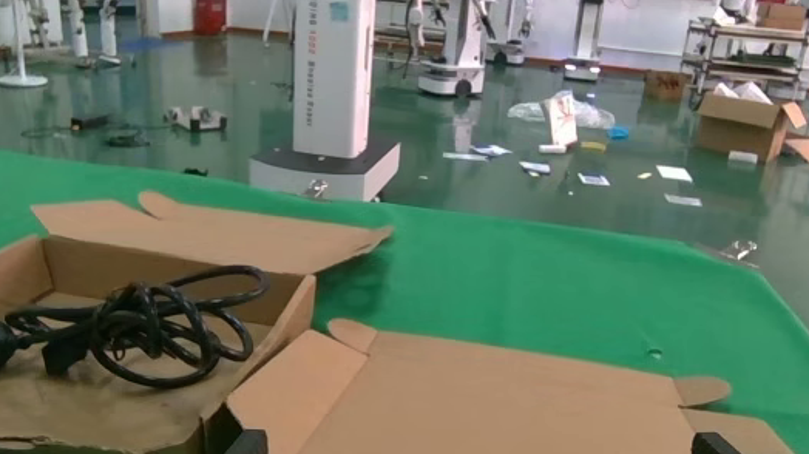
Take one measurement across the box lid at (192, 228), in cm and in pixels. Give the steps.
True span: about 31.5 cm
Edge pixels: (36, 205), (361, 254)
Span in the image = sqrt((361 - 36)^2 + (254 - 205)^2) = 329 px
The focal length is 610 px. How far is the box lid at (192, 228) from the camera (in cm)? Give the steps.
Distance = focal length * true span / span in the image = 610 * 31.5 / 329 = 58.4 cm
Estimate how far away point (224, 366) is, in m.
0.450
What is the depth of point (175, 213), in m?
0.703
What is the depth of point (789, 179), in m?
3.905
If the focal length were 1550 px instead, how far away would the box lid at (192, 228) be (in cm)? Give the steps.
Distance = focal length * true span / span in the image = 1550 * 31.5 / 329 = 148.4 cm
